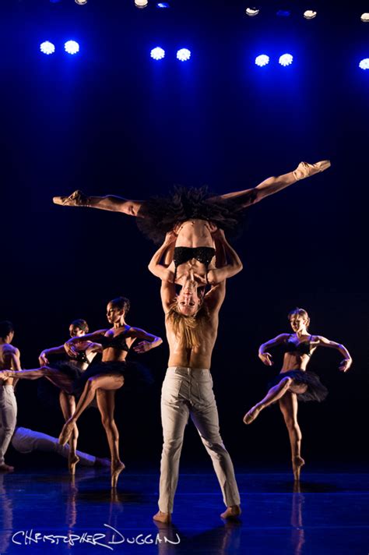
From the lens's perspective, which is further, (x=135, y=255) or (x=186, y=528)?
(x=135, y=255)

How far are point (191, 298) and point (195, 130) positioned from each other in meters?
4.95

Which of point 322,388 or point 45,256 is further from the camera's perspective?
point 45,256

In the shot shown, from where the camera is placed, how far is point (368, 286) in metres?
9.05

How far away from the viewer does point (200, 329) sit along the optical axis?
4.21 meters

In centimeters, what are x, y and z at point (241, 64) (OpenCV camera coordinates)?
(71, -264, 857)

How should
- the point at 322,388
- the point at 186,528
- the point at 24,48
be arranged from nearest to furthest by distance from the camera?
the point at 186,528 → the point at 322,388 → the point at 24,48

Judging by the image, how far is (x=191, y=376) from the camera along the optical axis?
4.12 metres

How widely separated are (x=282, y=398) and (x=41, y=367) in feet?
8.04

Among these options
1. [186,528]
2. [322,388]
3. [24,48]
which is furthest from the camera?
[24,48]

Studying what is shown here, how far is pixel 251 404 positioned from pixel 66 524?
536 cm

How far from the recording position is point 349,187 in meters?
8.89

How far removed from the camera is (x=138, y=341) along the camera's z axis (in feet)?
31.1

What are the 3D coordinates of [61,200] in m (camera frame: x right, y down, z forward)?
(-0.81, -0.50, 4.53)

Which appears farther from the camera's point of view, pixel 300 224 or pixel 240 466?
pixel 300 224

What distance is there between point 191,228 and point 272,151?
185 inches

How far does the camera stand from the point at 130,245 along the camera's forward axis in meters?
8.82

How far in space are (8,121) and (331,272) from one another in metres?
4.47

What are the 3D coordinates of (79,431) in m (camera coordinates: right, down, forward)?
(-1.36, 1.99, 8.95)

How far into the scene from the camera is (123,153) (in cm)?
869

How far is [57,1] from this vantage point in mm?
7777

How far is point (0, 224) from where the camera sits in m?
8.44

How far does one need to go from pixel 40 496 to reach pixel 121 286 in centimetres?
407
